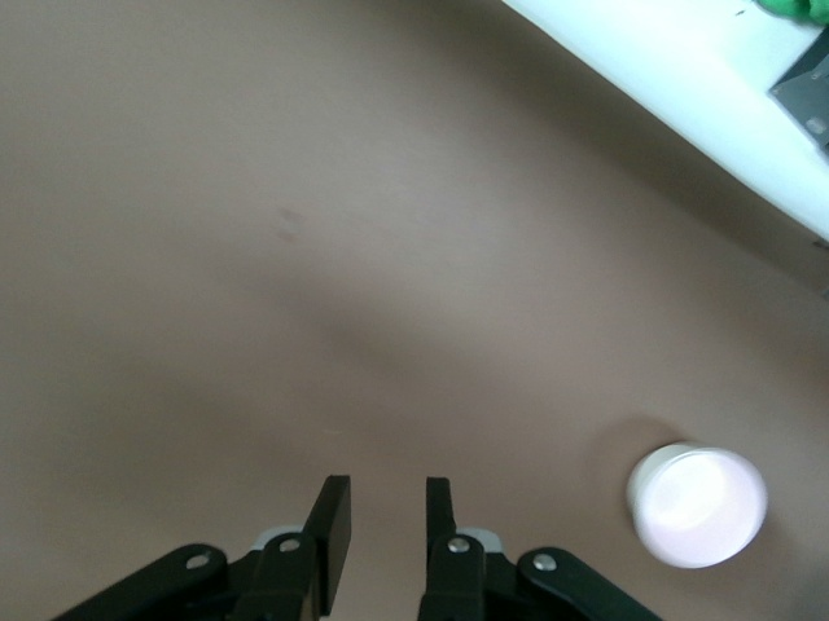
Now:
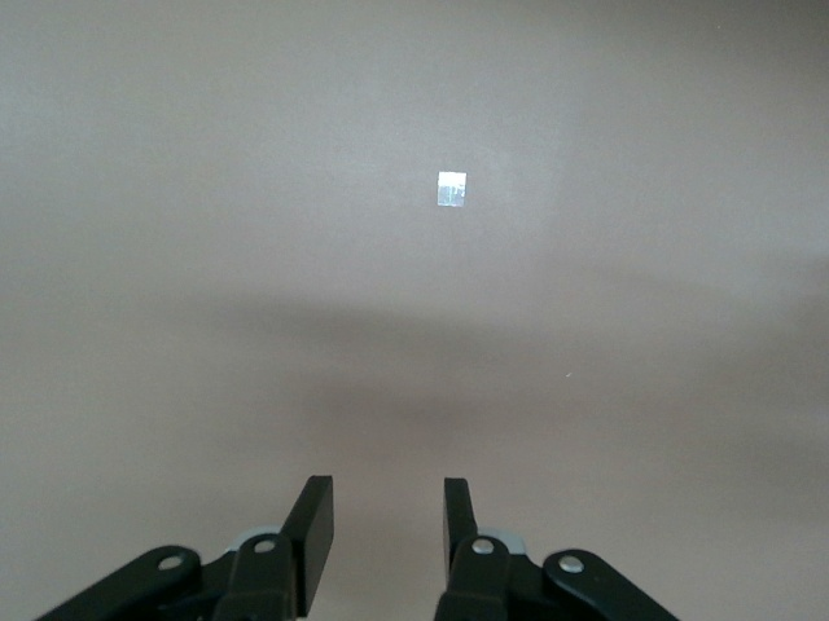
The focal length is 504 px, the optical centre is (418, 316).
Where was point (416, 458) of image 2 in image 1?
[168, 453]
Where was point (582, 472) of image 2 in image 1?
hidden
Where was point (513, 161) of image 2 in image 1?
[349, 225]
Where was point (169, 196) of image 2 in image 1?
[18, 125]
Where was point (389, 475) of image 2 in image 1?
[137, 459]
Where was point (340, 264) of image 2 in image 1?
[160, 252]
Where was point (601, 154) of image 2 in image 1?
[428, 251]
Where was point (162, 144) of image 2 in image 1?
[29, 75]
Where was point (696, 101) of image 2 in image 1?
[524, 239]
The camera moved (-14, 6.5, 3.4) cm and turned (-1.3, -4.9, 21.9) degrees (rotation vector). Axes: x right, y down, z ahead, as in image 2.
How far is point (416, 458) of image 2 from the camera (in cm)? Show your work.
Same point in image 1: (168, 453)
Lens distortion: small
Without the rotation = (168, 453) rotated by (1.3, 4.9, -21.9) degrees = (283, 509)
Parallax in x = 283 - 416 = -133 px
Pixels from centre = 283 - 418 = -135 px
Depth = (focal length * move right - pixels from centre * move ahead) / parallax = (504 * (-14) - (-135) * 3.4) / (-133) = (-7056 - (-459)) / (-133) = -6597 / (-133) = 49.6 cm
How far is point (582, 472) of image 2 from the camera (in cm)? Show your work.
Same point in image 1: hidden, so can't triangulate
Depth ~ 50.2 cm
